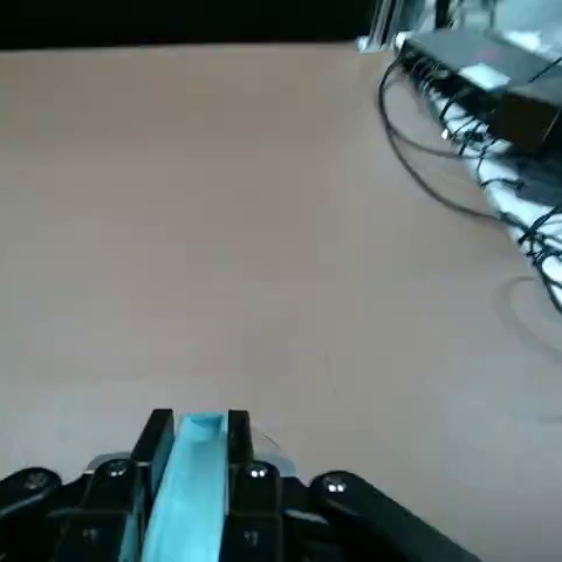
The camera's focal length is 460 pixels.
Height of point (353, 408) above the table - 0 centimetres.
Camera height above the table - 43 centimetres.
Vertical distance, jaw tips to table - 27 centimetres.
